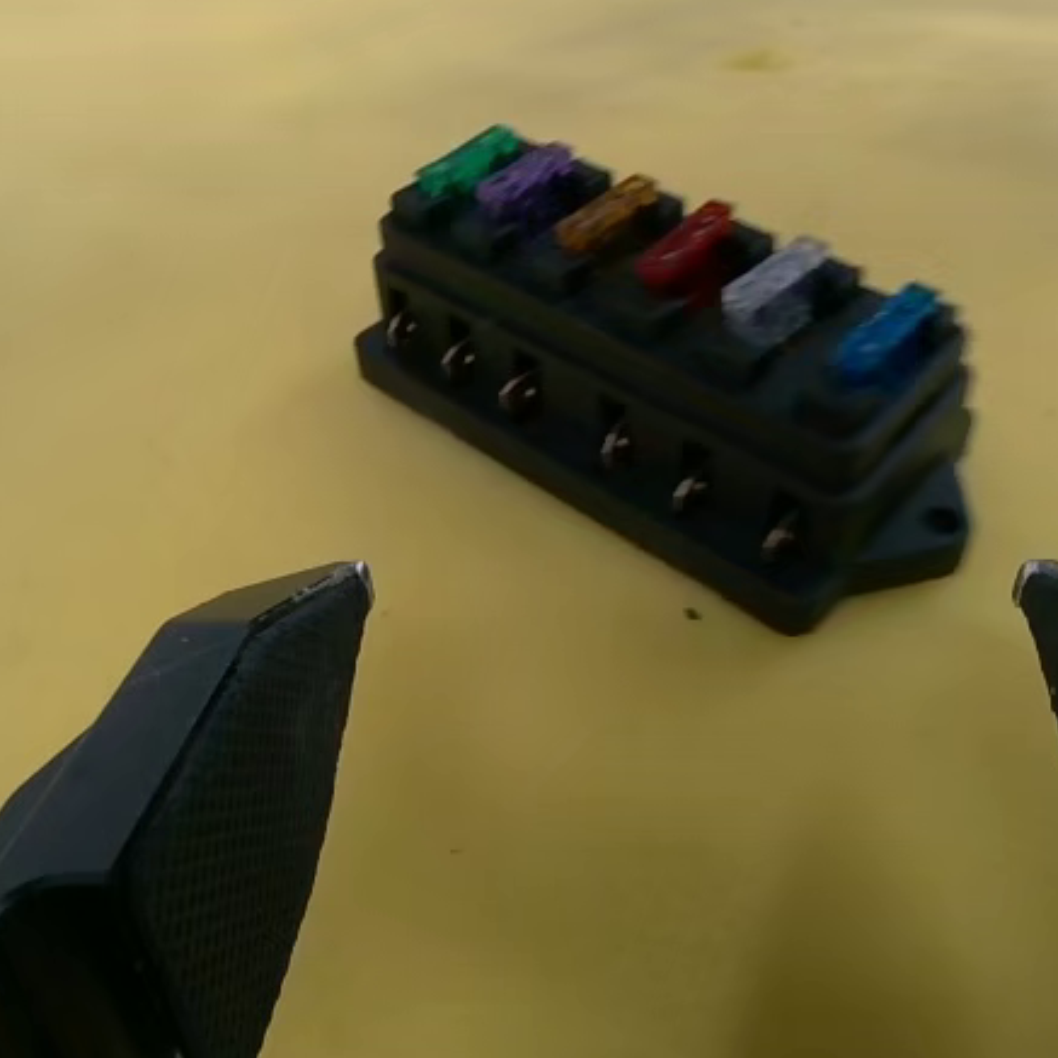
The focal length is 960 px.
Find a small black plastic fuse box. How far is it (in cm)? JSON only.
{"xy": [693, 376], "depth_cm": 13.3}
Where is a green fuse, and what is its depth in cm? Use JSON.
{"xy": [456, 170], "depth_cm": 16.1}
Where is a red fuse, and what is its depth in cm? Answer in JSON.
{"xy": [679, 267], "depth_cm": 14.2}
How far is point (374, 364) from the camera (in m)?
0.170
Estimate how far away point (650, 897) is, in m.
0.104
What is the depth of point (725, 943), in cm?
10.0
